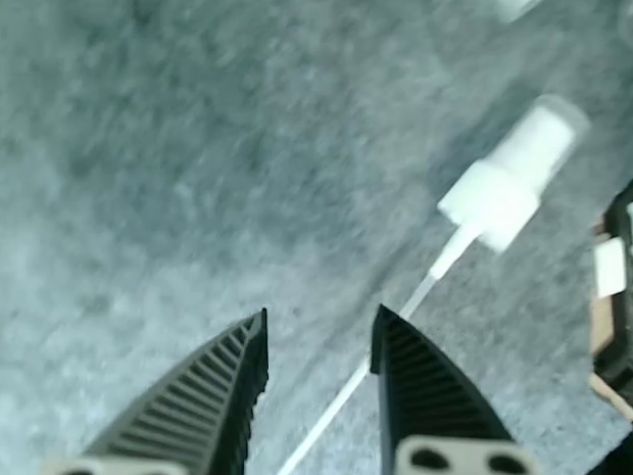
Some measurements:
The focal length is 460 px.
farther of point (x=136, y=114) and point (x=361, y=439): Point (x=361, y=439).
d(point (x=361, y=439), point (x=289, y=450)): 3.1 cm.
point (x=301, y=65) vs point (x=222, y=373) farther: Point (x=301, y=65).
